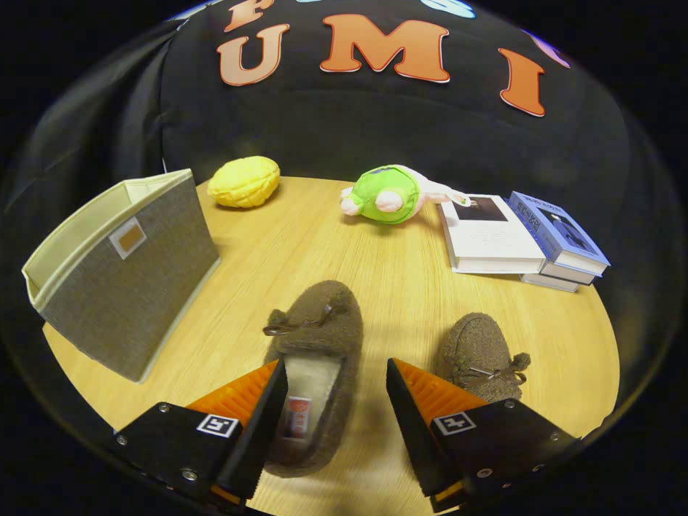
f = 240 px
From the viewpoint of this photo, pixel (481, 386) is 13.5cm away.
The distance between the lens and pixel (400, 367) is 12.7cm.
Pixel (235, 178) and pixel (205, 257) differ in depth, and the closer of them is pixel (205, 257).
Going straight from pixel (227, 355) to pixel (205, 257) covers 17.6cm.
The range from the camera to pixel (295, 208) is 50.0cm.
